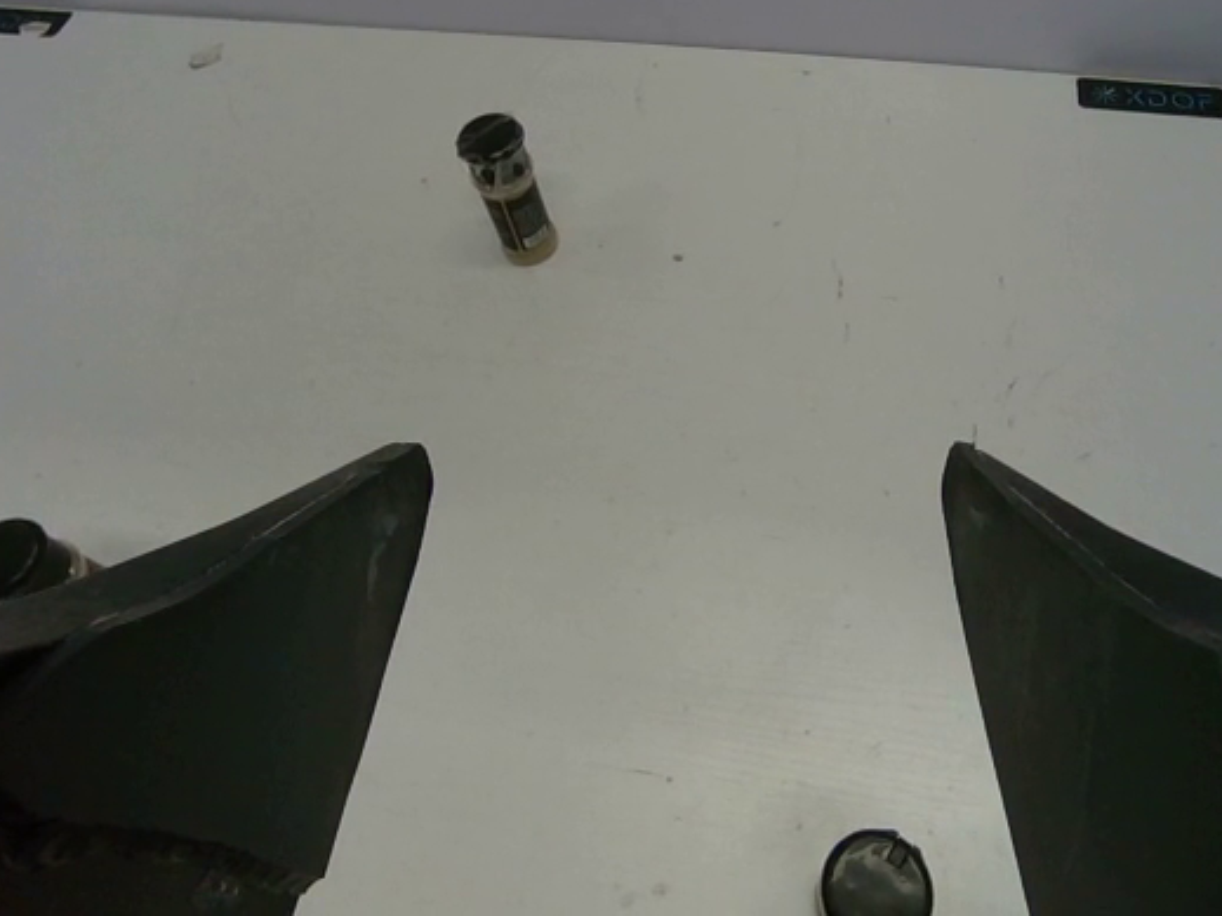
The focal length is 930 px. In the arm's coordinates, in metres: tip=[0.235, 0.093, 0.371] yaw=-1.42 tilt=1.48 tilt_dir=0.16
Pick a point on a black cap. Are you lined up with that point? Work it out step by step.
Black cap: at (874, 874)
Spot straight below the gripper: (758, 812)
Offset right in the picture: about 0.045 m
Offset up in the picture: about -0.035 m
Picture right, in the arm's axes = (cos(yaw), sin(yaw)) = (cos(-1.42), sin(-1.42)) = (0.150, -0.989)
Picture up, in the arm's axes = (-sin(yaw), cos(yaw)) = (0.989, 0.150)
Move = offset right * picture right + offset up * picture up = 0.045 * (0.150, -0.989) + (-0.035) * (0.989, 0.150) = (-0.028, -0.050) m
Target = tip + move = (0.235, 0.093) + (-0.028, -0.050) = (0.207, 0.043) m
Distance to move = sqrt((-0.028)^2 + (-0.050)^2) = 0.057 m
Lined up (within 0.02 m)? 0.057 >= 0.02, so no
